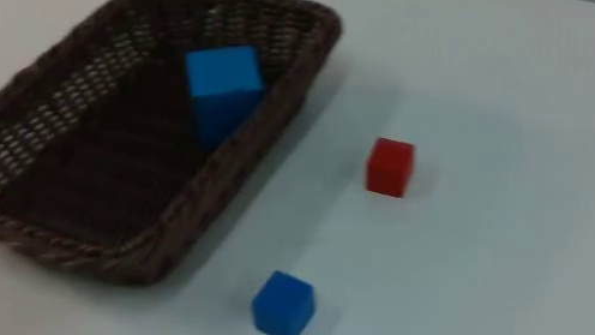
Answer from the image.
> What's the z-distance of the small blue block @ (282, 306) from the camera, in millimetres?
442 millimetres
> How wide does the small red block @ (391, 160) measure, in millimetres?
33 millimetres
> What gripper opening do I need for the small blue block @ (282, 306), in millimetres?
36 millimetres
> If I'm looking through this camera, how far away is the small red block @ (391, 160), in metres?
0.523 metres
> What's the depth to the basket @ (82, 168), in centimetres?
55.0 centimetres
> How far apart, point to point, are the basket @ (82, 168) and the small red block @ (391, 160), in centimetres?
23.1 centimetres
